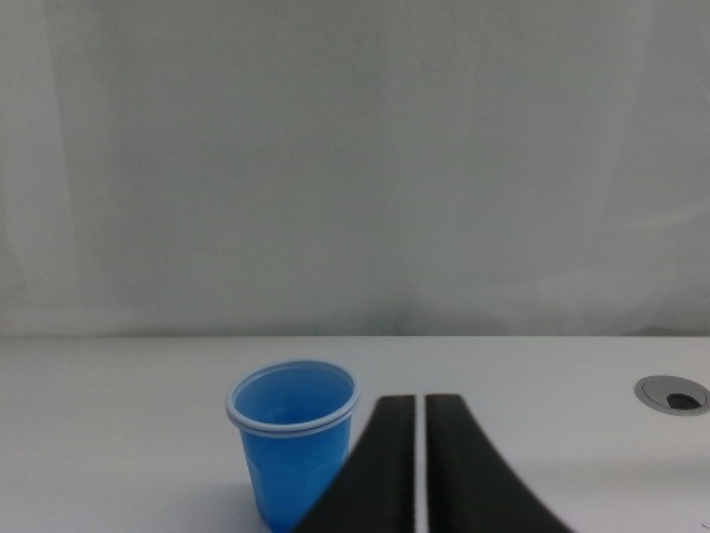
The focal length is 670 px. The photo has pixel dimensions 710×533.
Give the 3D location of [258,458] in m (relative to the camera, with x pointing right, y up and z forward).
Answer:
(-0.051, -0.101, 0.359)

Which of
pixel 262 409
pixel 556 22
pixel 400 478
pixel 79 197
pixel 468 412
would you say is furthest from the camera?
pixel 79 197

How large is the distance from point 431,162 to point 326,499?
51.1 centimetres

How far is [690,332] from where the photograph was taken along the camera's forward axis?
0.65 meters

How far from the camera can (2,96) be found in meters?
0.57

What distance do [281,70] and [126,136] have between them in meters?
0.14

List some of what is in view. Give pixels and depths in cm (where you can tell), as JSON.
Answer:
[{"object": "cup", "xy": [292, 438], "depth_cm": 34.5}, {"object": "round grey cable grommet", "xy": [675, 391]}]

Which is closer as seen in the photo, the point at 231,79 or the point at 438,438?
the point at 438,438

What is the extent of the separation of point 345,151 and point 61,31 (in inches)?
9.51

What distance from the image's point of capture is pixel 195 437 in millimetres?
472

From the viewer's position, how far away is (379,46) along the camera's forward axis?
0.54 metres

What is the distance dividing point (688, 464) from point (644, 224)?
25.2 cm

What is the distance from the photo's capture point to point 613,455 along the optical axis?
431 millimetres

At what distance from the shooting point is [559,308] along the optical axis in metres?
0.63

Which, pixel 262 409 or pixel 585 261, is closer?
pixel 262 409

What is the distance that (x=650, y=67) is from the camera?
1.816 feet

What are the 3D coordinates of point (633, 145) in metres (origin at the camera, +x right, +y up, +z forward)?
(0.245, 0.106, 0.577)

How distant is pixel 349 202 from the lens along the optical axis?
58.8 cm
